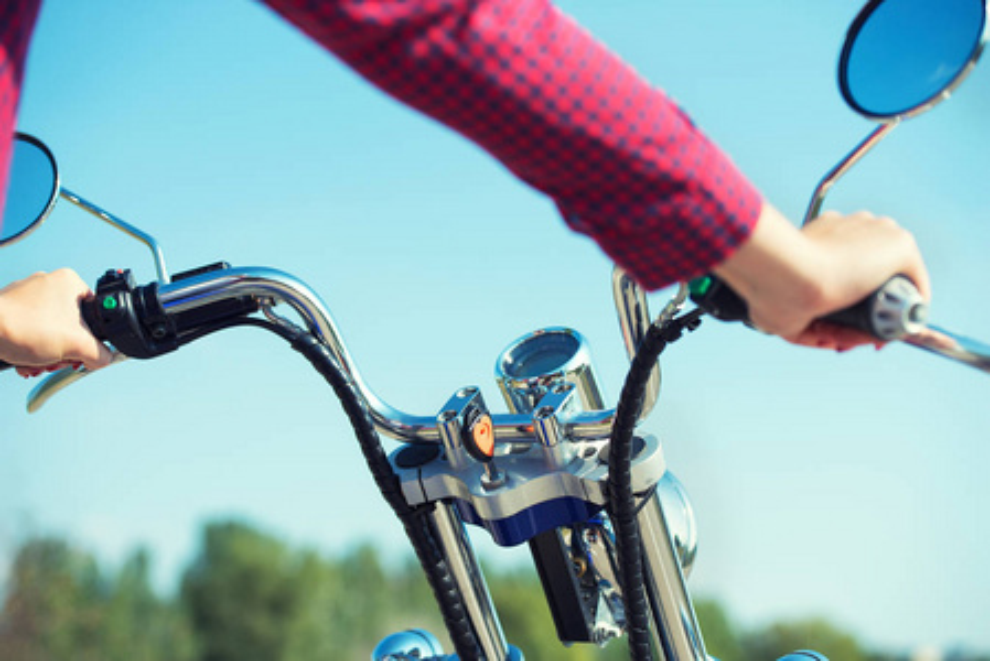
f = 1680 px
> How far away does the throttle grip located at (861, 316) sit from the point where this was shot? Tell me briefly.
Somewhere near 93.3 centimetres.
> Quick question, how long is the throttle grip located at (861, 316)? Tell me briefly.
13.1 centimetres.
> The mirror stem located at (126, 230) from the throttle grip located at (861, 316), distance? Answer in a sentence.
They're about 61.2 centimetres apart.
> Estimate depth: the mirror stem located at (126, 230). Tell me briefly.
129.6 centimetres from the camera.
